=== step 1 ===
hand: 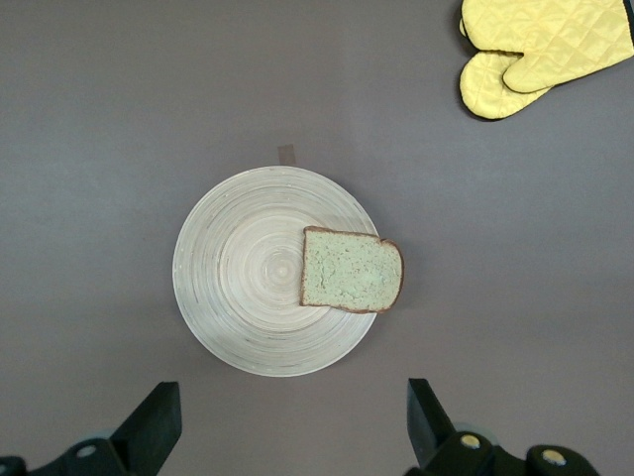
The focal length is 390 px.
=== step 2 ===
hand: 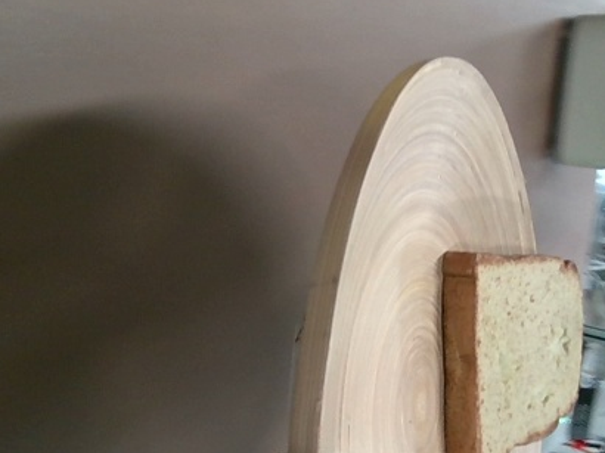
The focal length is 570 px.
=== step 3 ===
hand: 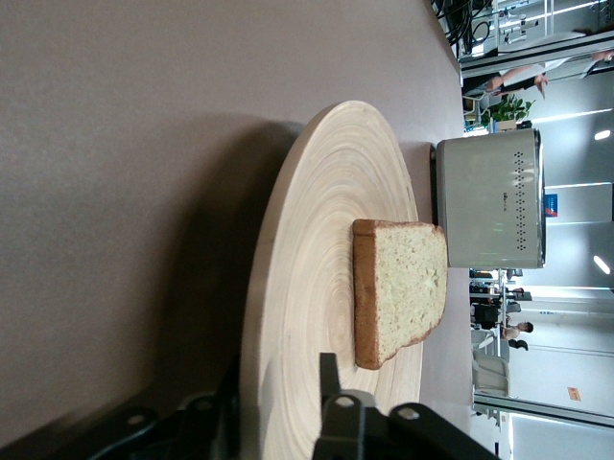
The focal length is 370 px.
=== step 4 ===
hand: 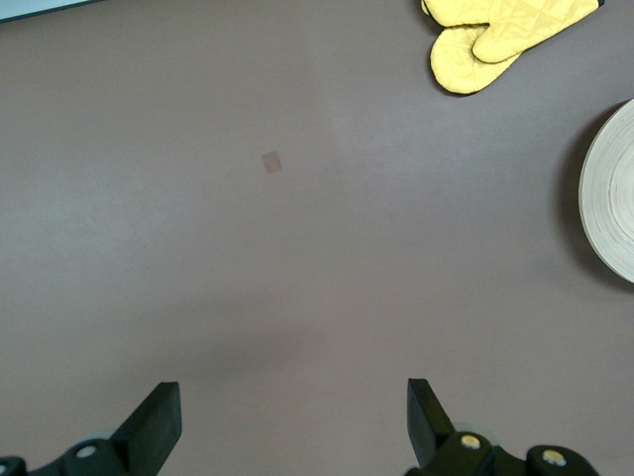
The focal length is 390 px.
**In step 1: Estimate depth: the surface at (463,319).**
58 cm

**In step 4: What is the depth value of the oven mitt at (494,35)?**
53 cm

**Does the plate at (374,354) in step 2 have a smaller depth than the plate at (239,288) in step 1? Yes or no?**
yes

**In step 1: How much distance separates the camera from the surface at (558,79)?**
53 cm

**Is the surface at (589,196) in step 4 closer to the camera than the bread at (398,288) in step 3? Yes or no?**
no

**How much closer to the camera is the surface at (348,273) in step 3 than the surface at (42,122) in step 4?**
32 cm

